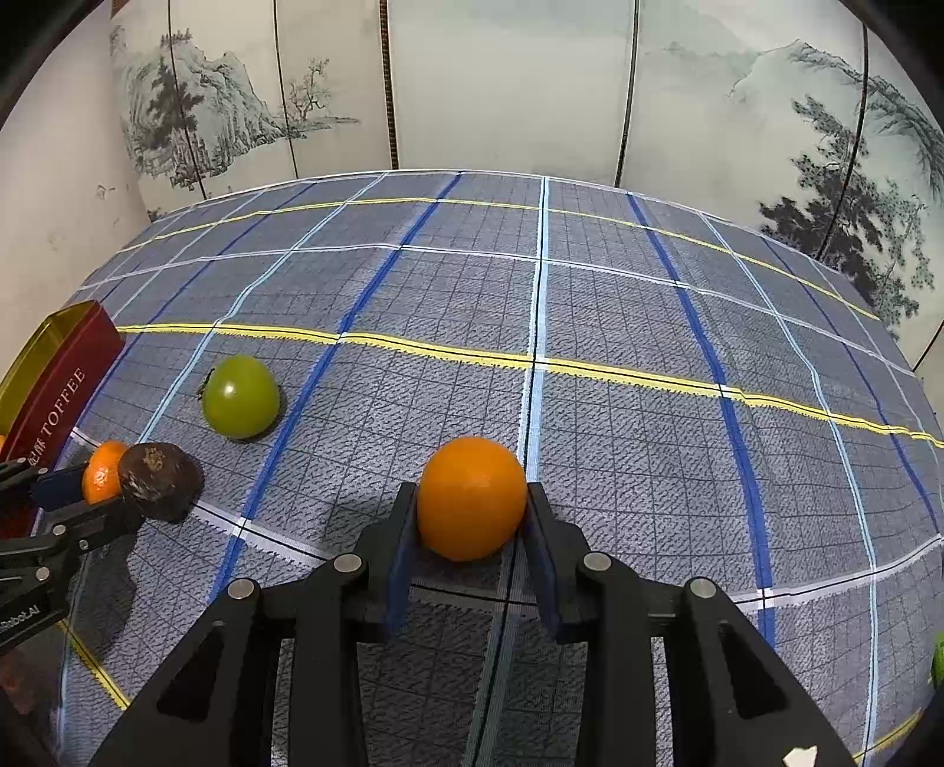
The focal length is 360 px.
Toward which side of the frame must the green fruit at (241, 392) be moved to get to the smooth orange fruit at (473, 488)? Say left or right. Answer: right
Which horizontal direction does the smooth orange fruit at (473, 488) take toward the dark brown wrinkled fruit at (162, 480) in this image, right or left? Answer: left
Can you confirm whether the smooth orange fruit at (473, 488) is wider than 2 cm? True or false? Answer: true
